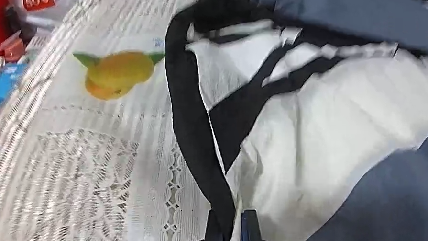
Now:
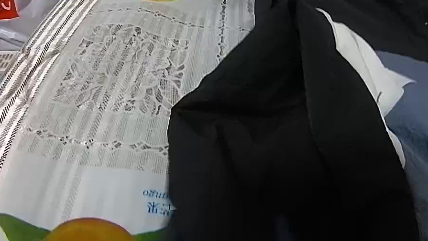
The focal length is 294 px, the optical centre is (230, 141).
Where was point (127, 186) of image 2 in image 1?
[146, 38]
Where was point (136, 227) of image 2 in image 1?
[149, 51]
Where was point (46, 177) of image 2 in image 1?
[102, 40]
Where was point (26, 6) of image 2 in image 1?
out of view
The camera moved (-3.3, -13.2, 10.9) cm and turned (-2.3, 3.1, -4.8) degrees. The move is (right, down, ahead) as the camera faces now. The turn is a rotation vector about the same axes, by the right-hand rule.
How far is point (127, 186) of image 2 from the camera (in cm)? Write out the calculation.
Same point in image 1: (146, 38)
Lens distortion: too large to triangulate
Estimated depth ≈ 13.2 cm
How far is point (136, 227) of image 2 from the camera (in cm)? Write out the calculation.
Same point in image 1: (149, 51)
Lens distortion: too large to triangulate
Estimated depth ≈ 12.2 cm
